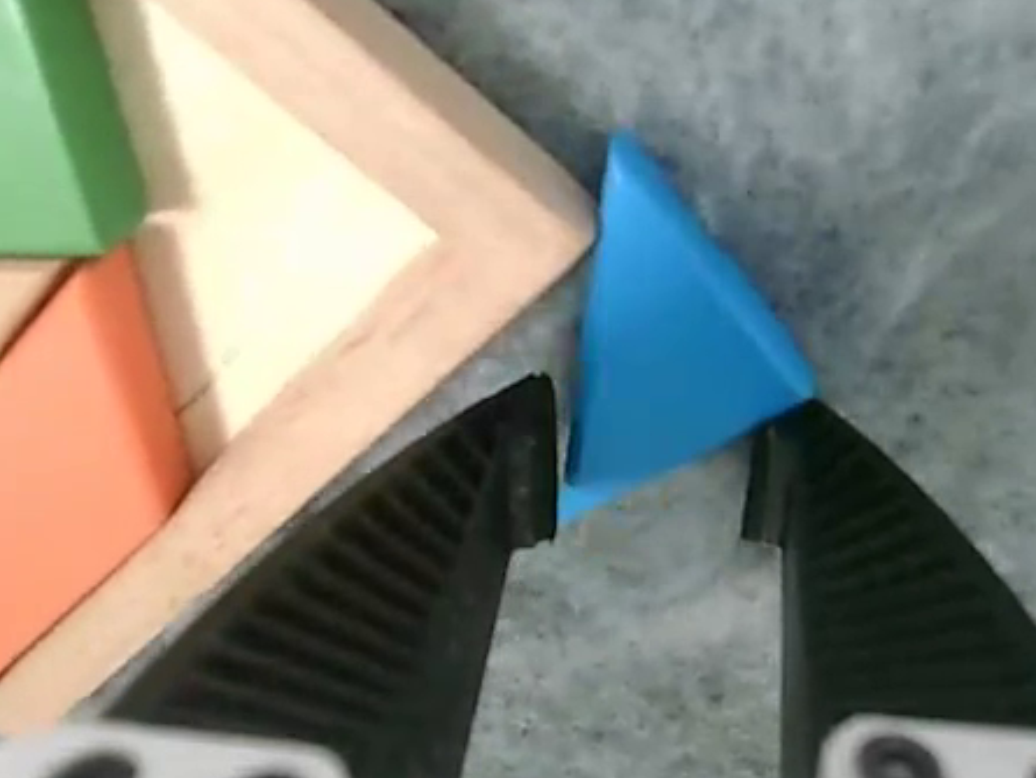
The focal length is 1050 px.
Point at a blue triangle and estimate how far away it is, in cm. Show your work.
Position in the image: (692, 359)
Endpoints: (582, 325), (799, 352)
Span in the image = √((799 - 582)² + (352 - 325)²) = 219 px
True span ≈ 2.4 cm
Depth = focal length · true span / span in the image = 1050 · 2.4 / 219 = 11.5 cm
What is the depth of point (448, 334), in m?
0.11
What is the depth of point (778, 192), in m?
0.11
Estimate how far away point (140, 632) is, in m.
0.14
